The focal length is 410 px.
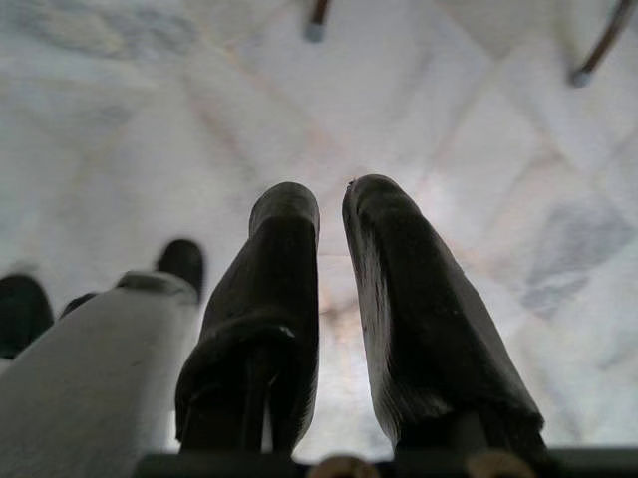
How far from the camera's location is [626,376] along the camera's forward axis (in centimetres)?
76.1

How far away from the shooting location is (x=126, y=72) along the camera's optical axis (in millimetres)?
570

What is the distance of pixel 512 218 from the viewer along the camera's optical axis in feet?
2.253

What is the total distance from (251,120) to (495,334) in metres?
0.564

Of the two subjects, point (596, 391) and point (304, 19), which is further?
point (596, 391)

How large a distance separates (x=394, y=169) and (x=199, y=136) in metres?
0.305

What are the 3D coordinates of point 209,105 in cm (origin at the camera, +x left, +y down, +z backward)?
(16.1, -18.9, -59.0)

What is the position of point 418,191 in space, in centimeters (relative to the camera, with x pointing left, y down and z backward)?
(-16.3, -6.8, -65.3)

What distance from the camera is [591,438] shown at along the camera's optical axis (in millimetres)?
766

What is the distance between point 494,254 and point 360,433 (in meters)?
0.379

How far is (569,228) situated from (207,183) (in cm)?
63.2

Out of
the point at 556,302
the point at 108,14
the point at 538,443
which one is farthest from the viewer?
the point at 556,302

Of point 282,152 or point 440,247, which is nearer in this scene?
point 440,247

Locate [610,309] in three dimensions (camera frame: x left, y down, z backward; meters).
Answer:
(-0.548, 0.144, -0.743)

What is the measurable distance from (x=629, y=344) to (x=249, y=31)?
88.1cm

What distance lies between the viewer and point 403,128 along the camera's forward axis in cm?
64.1

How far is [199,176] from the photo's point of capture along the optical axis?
59.5cm

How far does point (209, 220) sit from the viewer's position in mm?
601

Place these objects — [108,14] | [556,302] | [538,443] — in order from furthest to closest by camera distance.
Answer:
[556,302], [108,14], [538,443]

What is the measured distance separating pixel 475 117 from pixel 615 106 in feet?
1.008

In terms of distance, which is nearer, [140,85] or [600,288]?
[140,85]

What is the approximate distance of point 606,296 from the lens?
0.738m

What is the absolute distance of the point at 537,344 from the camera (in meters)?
0.720
